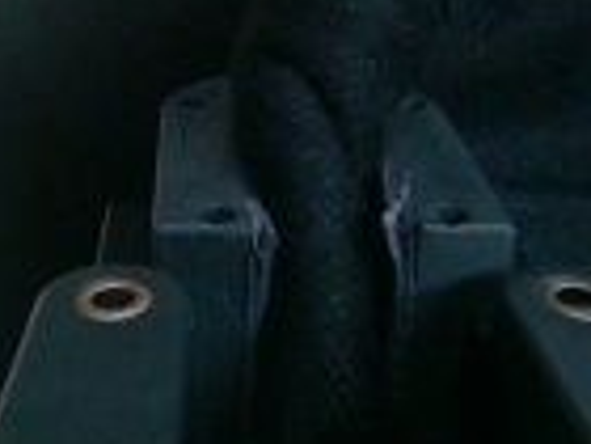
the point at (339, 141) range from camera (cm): 9.1
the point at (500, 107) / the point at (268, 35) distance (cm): 6.7
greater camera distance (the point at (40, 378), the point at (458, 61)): point at (458, 61)
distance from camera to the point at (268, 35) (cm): 9.4
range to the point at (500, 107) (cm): 15.1
